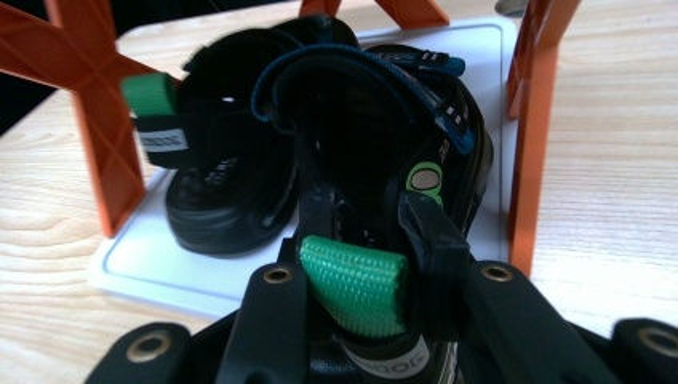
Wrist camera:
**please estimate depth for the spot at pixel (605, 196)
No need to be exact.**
166 mm

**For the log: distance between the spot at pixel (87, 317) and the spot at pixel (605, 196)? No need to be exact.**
288 mm

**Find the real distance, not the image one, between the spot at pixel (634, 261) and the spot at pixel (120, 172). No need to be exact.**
279 mm

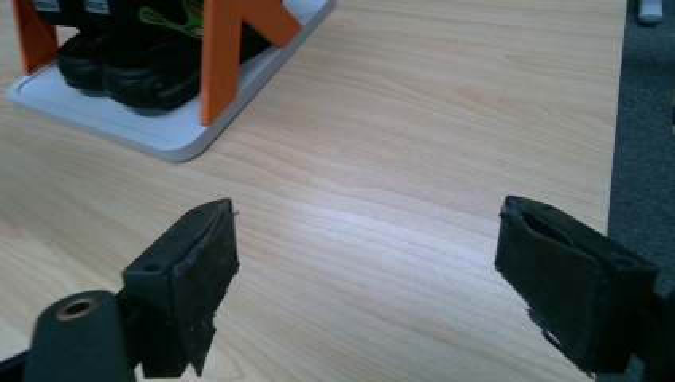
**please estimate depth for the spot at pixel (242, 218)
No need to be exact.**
220 mm

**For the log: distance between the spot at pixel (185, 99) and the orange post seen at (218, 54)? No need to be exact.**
57 mm

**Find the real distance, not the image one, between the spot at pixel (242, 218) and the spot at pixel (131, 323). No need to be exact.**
160 mm

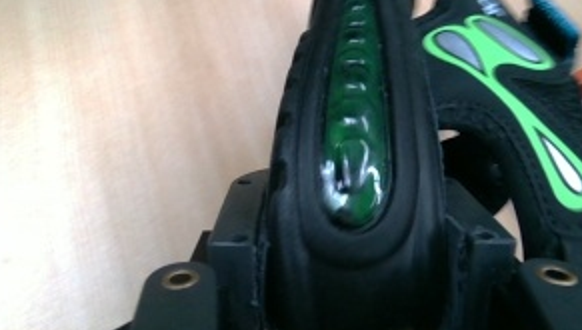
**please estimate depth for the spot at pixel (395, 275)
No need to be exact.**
70 mm

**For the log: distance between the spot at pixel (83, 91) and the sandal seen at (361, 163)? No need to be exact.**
145 mm

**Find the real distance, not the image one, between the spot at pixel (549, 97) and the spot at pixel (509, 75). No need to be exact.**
10 mm

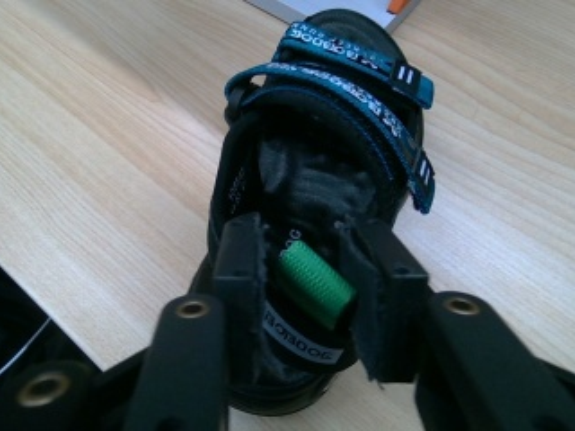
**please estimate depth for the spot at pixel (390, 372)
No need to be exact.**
76 mm

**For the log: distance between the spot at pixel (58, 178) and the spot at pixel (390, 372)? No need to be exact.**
201 mm

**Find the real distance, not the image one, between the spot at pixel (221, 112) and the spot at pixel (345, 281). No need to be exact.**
159 mm

